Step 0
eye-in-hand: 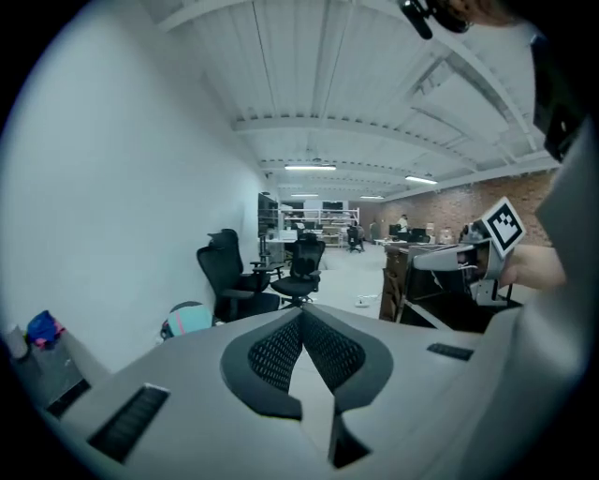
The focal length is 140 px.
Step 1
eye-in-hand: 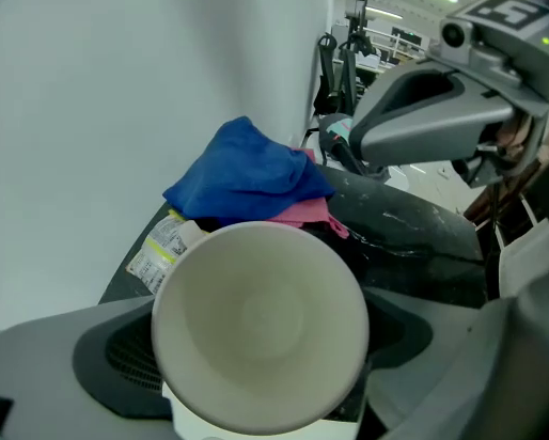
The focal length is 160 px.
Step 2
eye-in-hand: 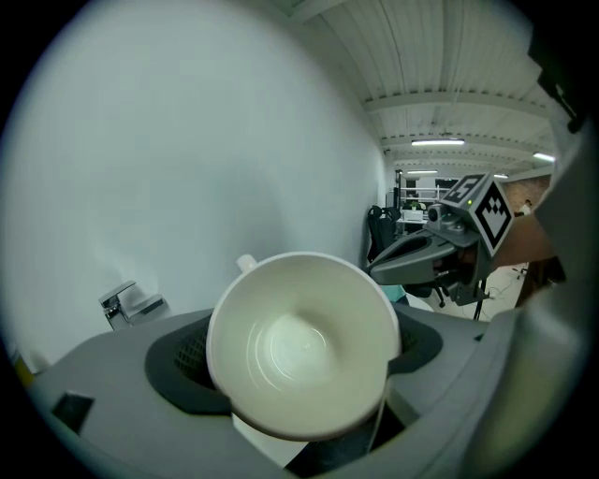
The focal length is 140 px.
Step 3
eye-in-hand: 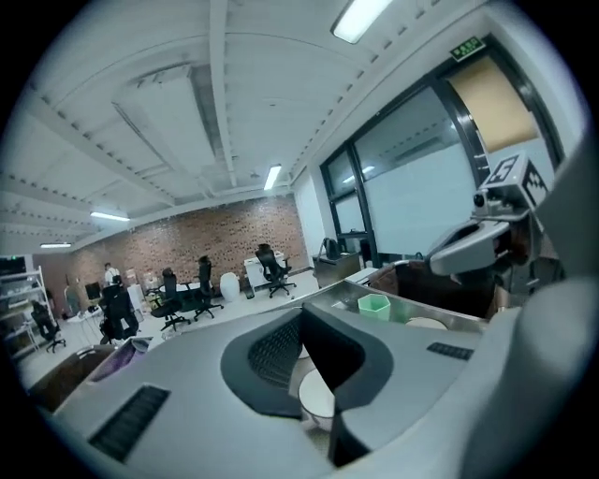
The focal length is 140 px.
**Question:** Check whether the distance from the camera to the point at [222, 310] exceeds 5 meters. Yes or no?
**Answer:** no

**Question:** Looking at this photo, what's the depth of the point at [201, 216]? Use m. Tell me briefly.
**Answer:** Around 3.3 meters.

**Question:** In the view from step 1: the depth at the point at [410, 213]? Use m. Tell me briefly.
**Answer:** Close to 0.2 meters.

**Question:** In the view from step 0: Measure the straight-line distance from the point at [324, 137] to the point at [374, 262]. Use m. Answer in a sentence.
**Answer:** My estimate is 3.6 meters.

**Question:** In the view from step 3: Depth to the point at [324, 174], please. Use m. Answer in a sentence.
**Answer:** That's 3.1 meters.

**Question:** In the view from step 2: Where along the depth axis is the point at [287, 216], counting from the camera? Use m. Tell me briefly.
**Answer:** Close to 0.6 meters.

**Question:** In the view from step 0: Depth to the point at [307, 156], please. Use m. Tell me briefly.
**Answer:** About 3.3 meters from the camera.

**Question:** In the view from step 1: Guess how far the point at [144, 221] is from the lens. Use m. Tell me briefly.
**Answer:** Maybe 0.2 meters.

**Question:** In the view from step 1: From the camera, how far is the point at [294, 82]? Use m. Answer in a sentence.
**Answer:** Its depth is about 0.7 meters.

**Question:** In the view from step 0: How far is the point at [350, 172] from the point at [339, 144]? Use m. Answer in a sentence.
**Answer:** My estimate is 1.7 meters.

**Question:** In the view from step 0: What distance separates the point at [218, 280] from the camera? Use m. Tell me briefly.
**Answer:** Depth: 1.1 meters.

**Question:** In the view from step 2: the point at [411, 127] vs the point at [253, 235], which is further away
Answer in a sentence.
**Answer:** It's the point at [411, 127].

